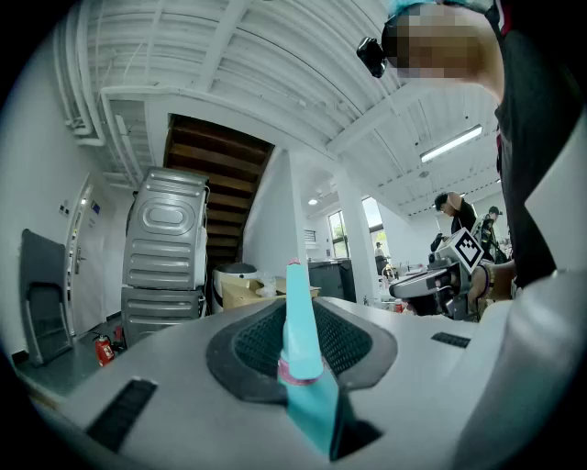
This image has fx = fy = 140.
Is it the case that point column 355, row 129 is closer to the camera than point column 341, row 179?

yes

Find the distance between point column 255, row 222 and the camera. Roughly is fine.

roughly 2.3 m

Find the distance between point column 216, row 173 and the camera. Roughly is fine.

roughly 1.6 m

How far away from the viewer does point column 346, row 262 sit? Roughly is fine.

roughly 1.8 m

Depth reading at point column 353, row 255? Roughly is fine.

roughly 1.7 m

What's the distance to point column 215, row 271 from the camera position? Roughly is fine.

roughly 1.5 m

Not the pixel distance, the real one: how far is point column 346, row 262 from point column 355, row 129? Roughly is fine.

roughly 1.7 m

